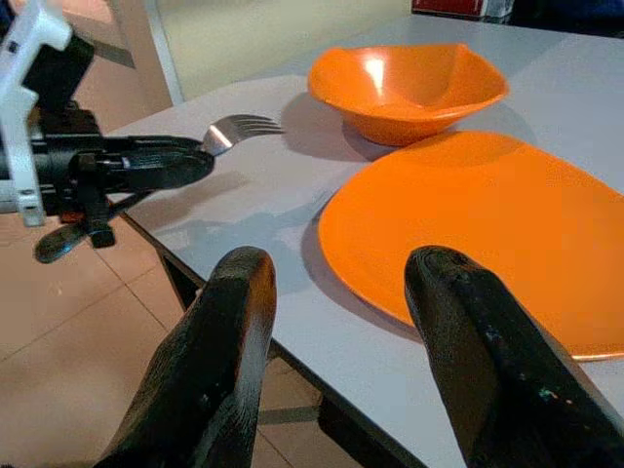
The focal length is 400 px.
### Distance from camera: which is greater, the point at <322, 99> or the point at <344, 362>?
The point at <322, 99>

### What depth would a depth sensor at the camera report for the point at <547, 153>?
0.328 m

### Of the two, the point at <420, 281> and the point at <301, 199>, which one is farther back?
The point at <301, 199>

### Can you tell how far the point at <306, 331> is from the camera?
0.221 m

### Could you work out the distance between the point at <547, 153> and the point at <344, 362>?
0.256 m

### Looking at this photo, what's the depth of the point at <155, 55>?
0.509 m

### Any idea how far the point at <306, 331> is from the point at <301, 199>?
0.127 m

